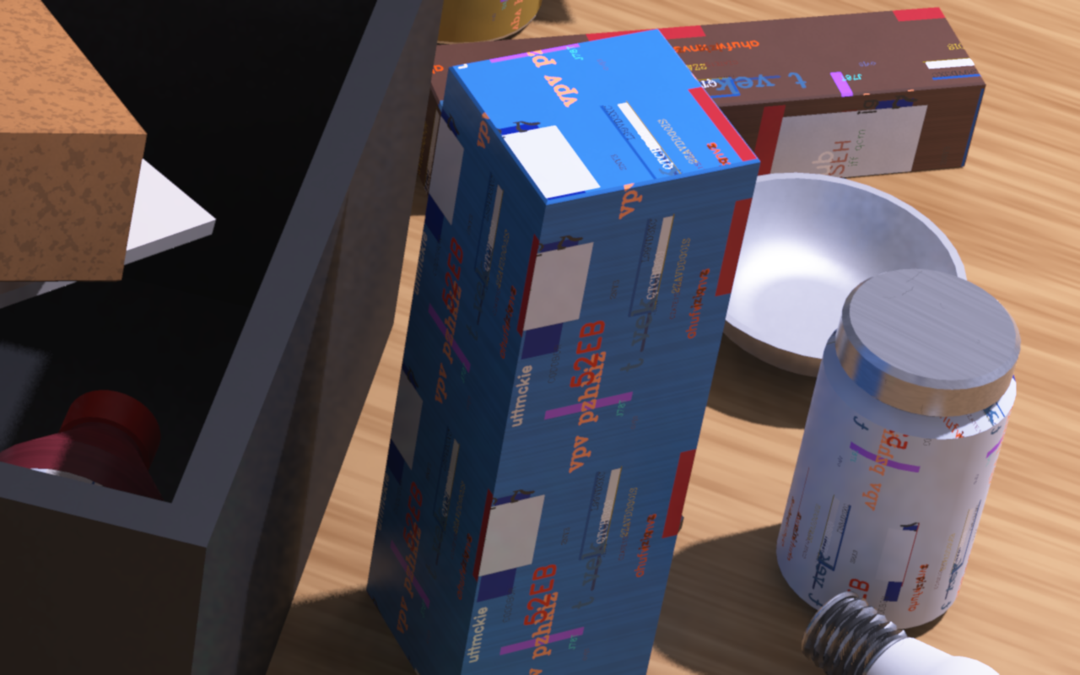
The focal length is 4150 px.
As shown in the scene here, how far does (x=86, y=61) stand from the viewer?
117.5cm

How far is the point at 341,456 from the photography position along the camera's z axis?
1.329 metres

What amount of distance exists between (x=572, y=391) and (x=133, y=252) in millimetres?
138

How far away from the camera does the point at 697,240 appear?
1.159 metres

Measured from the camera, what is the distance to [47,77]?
45.60 inches

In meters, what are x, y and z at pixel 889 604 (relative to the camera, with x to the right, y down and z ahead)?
(0.109, 0.084, 1.299)

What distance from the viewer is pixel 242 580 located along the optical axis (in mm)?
1148

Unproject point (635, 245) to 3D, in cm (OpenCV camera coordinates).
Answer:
(2.6, -2.5, 114.9)

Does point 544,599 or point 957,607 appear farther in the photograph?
point 957,607

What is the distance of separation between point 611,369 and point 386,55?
122 millimetres

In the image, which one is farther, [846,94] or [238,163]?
[846,94]

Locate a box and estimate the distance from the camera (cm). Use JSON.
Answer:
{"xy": [558, 359], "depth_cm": 116.5}

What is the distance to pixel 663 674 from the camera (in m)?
1.286

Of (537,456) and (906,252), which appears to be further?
(906,252)

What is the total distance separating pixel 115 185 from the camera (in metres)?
1.142

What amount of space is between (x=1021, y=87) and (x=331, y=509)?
0.364 meters

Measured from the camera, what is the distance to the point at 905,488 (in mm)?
1267

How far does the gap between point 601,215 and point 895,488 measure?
18.0cm
